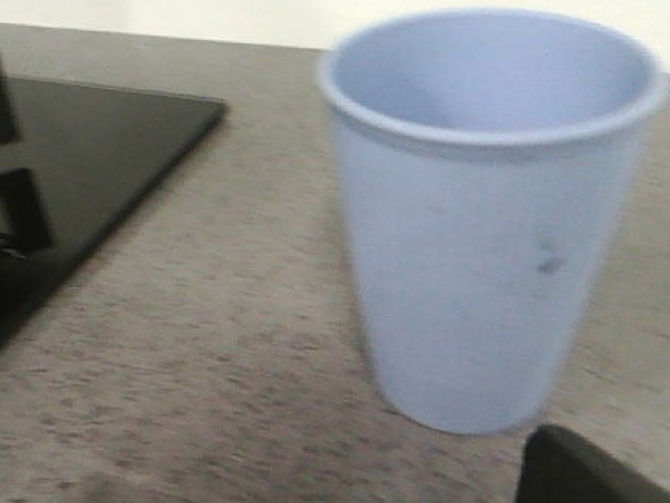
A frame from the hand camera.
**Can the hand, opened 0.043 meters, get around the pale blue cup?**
No.

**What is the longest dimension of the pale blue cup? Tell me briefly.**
close to 0.114 meters

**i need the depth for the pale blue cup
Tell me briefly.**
Looks like 0.165 meters.

